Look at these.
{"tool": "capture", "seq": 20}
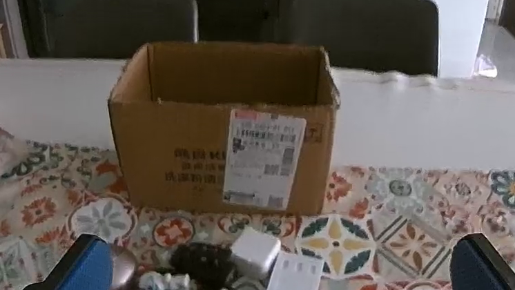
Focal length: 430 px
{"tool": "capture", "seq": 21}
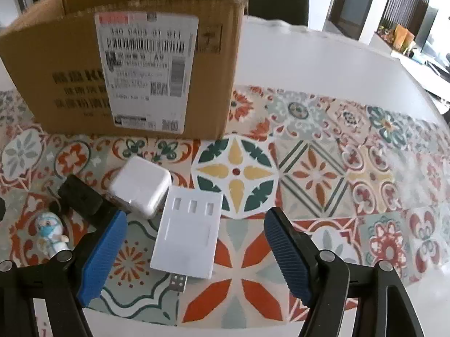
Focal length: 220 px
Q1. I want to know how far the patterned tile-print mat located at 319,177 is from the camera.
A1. 22.2 cm

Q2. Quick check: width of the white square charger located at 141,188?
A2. 4.8 cm

